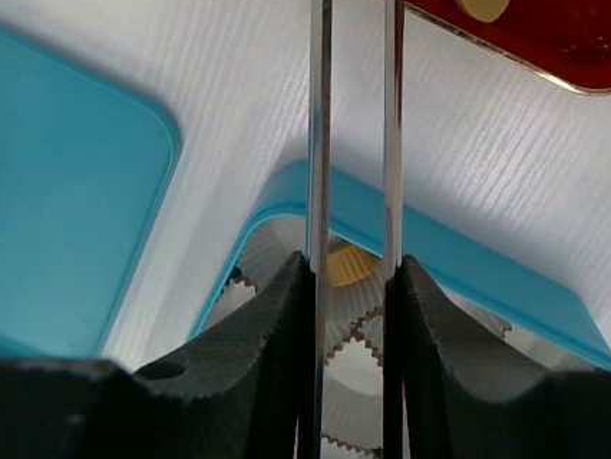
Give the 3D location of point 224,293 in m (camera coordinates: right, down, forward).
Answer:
(-0.037, 0.029, 0.270)

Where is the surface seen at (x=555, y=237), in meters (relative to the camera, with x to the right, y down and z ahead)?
(0.125, 0.004, 0.269)

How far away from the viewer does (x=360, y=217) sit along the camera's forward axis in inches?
9.28

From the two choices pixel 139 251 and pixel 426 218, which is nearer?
pixel 426 218

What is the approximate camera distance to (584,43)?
22.7 centimetres

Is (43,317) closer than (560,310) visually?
No

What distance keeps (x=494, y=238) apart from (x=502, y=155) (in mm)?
44

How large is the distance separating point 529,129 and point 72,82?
8.46 inches

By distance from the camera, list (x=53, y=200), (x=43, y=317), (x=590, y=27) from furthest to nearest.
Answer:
(x=43, y=317)
(x=53, y=200)
(x=590, y=27)

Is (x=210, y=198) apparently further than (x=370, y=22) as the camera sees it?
Yes

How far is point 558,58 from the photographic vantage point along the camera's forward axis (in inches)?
8.95

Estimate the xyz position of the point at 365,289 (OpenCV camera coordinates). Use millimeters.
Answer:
(29, 29, 274)

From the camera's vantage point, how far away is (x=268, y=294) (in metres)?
0.113

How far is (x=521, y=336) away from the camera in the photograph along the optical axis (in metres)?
0.280

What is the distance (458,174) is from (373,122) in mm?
48

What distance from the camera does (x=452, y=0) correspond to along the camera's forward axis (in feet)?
0.738

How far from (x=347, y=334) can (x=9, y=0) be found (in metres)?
0.218

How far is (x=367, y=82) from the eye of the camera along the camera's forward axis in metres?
0.250

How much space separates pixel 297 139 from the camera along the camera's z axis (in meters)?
0.267

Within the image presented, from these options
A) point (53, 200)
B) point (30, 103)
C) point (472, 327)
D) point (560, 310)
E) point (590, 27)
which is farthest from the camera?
point (53, 200)

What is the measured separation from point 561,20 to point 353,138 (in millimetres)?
105

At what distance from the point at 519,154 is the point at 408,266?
0.502 ft

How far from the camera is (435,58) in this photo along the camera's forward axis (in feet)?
0.792
